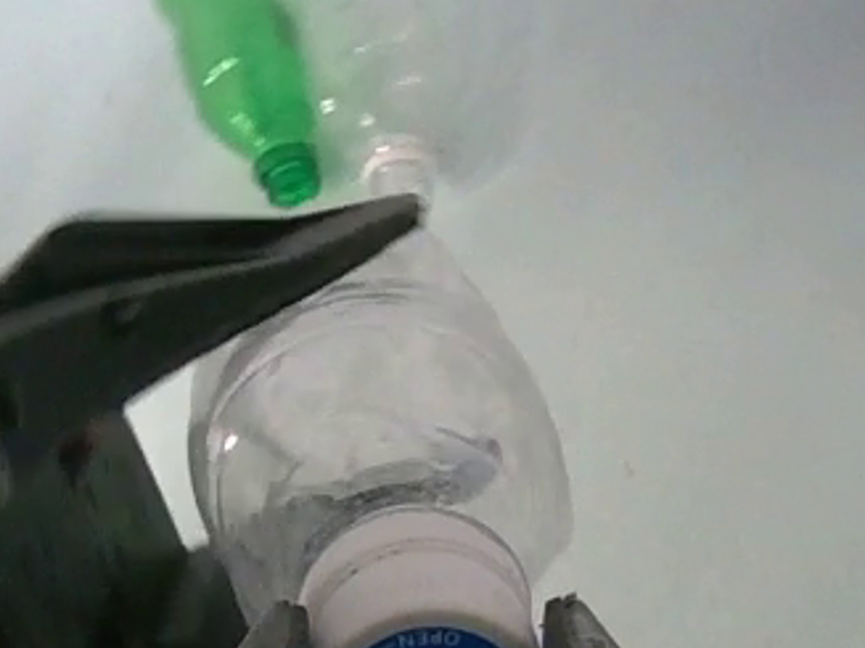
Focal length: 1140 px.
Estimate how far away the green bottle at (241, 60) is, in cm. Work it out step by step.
Actual size ≈ 5.6 cm
Edges: (189, 79), (297, 42)
Size in pixels = √((297 − 189)² + (79 − 42)²) = 114 px
Depth = focal length × actual size ÷ size in pixels = 1140 × 5.6 ÷ 114 = 56.0 cm
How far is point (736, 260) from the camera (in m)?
0.462
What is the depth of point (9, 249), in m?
0.642
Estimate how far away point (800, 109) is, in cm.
46.7
